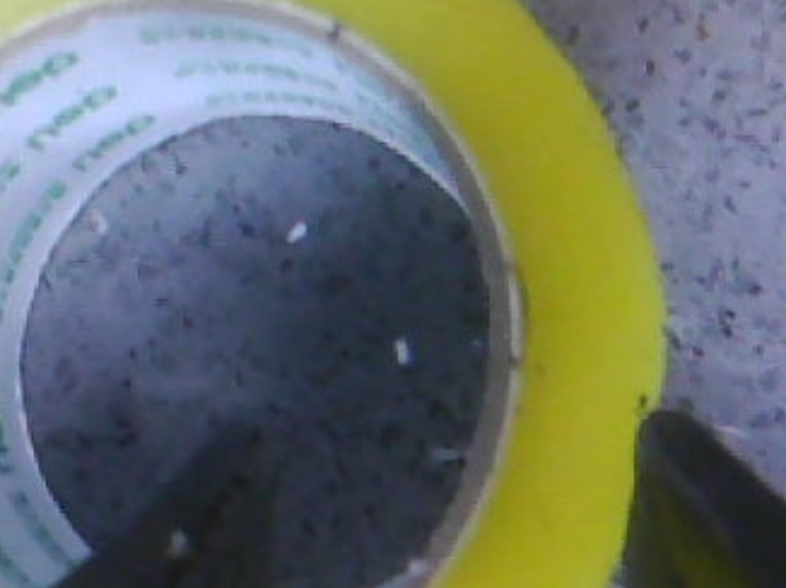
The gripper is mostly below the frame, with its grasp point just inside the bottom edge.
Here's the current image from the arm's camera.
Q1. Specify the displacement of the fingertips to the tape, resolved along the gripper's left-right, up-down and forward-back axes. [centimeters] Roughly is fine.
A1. Left: 4 cm, then up: 5 cm, then forward: 4 cm.

